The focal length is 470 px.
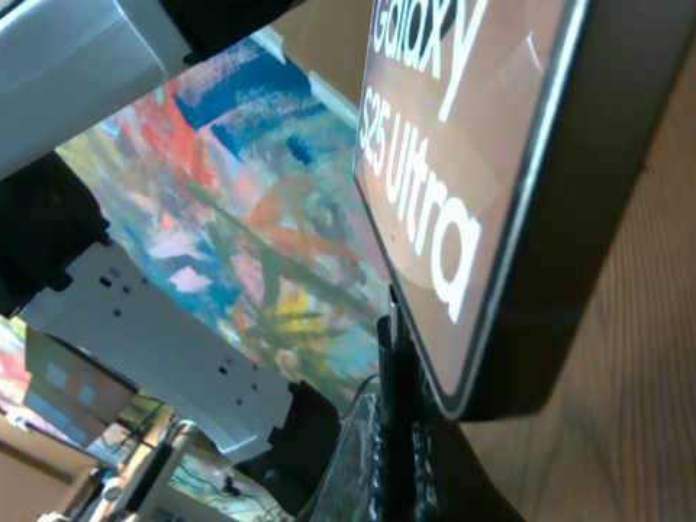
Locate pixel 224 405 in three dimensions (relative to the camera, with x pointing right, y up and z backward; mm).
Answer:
(-94, -110, -368)

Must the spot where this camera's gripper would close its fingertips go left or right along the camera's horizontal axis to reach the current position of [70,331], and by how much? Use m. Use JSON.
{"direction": "left", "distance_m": 0.186}

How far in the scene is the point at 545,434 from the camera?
0.37 metres

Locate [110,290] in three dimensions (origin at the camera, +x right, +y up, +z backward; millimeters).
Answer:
(-163, -20, -338)

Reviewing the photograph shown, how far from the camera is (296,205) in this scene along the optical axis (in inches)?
41.52

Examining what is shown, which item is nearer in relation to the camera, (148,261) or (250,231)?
(250,231)

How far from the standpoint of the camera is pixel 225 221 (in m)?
1.17

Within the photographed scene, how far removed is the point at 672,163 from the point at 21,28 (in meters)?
0.50

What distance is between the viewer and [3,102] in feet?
0.76

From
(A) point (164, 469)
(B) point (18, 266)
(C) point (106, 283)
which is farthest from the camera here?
(A) point (164, 469)

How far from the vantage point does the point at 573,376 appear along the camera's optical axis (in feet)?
1.24

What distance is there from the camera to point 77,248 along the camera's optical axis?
332mm

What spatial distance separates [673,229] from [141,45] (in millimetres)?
410

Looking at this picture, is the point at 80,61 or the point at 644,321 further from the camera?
the point at 644,321

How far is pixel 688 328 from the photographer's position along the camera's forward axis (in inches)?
12.38

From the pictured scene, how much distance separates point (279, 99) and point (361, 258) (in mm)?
397

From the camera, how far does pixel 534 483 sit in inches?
13.67

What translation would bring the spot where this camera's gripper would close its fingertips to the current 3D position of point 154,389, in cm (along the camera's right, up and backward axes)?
(-14.6, -5.8, -25.7)

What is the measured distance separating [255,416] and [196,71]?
2.463ft

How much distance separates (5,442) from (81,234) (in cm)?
382.9

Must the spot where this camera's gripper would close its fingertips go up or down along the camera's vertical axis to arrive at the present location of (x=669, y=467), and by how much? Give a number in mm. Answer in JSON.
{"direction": "down", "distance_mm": 92}

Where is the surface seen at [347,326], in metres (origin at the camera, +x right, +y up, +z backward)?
(0.001, -0.180, -1.294)

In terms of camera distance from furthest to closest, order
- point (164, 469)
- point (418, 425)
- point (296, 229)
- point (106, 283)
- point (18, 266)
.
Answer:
point (164, 469) > point (296, 229) > point (106, 283) > point (18, 266) > point (418, 425)

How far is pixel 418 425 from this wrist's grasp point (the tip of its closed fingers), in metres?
0.02

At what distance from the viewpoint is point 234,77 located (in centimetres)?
89.3

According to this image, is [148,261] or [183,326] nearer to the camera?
[183,326]

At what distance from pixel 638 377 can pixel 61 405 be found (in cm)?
230.8
